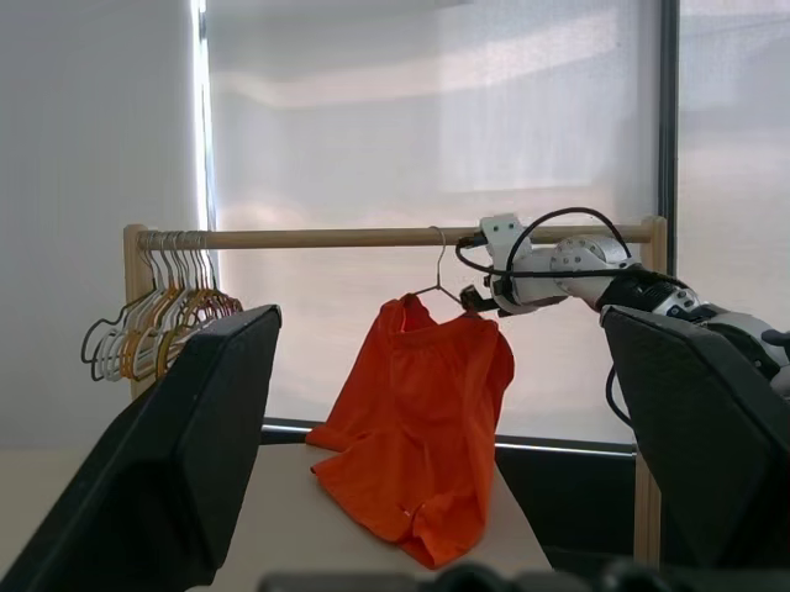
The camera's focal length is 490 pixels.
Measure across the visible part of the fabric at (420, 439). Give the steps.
Real size: about 27.4 cm
Edges: (369, 528), (490, 320)
Size in pixels = sqrt((490 - 369)^2 + (528 - 320)^2) = 241 px
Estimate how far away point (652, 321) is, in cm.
8.9
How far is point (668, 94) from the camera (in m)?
1.087
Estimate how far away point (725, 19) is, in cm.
104.4
